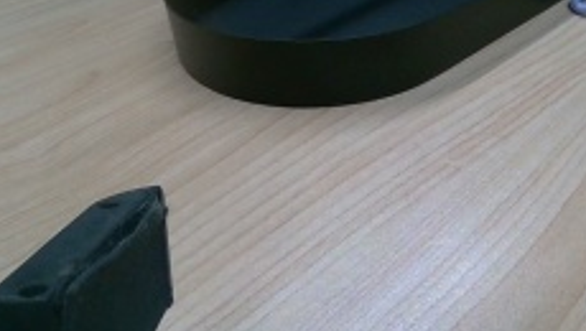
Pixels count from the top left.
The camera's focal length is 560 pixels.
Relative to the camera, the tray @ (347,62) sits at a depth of 22.3 cm.
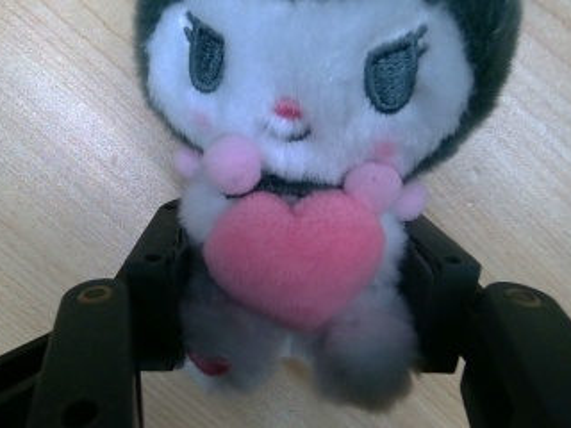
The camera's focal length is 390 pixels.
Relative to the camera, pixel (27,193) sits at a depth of 10.7 cm.
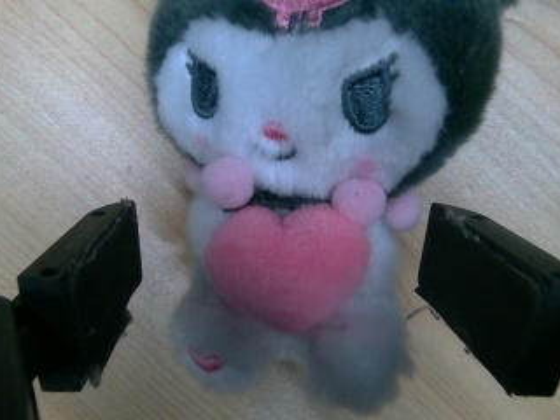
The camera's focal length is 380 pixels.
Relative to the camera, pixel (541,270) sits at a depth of 6.5 cm.
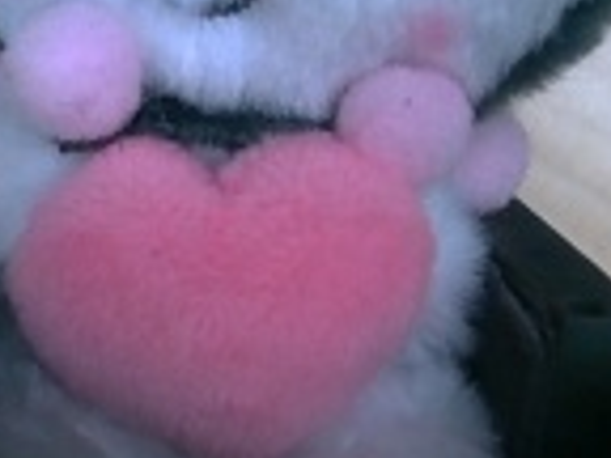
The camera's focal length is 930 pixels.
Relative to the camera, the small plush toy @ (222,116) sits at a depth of 6.3 cm.
